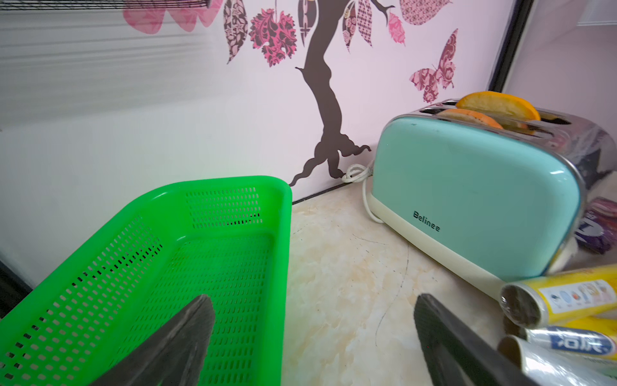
<question>If I tell the robot to shift its gripper rightward in the camera frame, will that help it reach the toaster near column 480, row 192?</question>
<answer>Yes</answer>
<question>To move the toaster near column 480, row 192 to the centre of the picture, should it be slid right or left?</question>
<answer>Left</answer>
